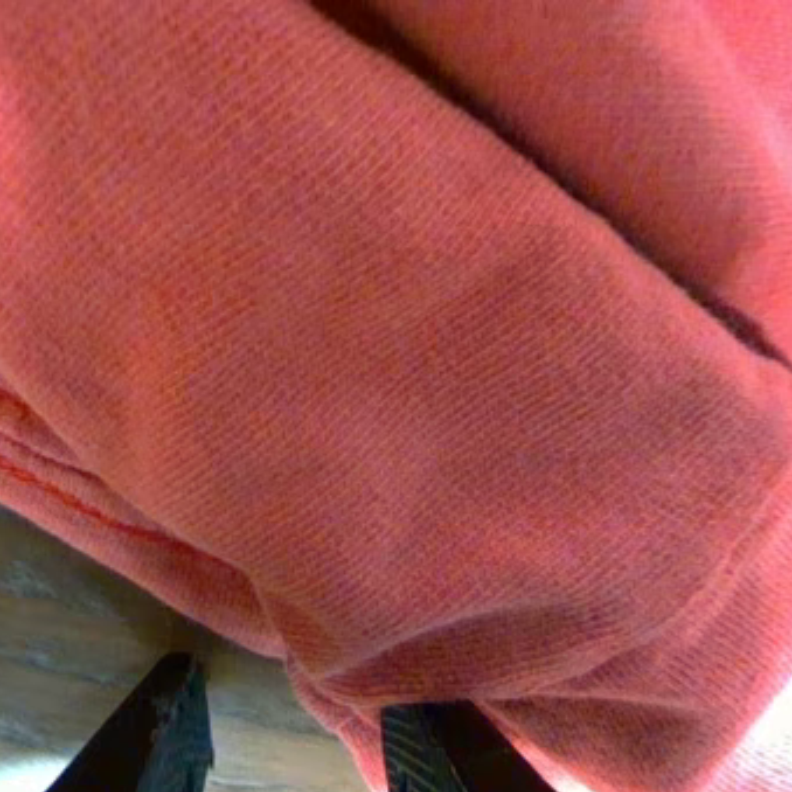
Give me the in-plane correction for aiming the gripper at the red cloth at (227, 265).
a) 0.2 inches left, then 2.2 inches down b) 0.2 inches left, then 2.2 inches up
b
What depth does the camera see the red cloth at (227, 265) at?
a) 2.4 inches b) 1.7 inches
a
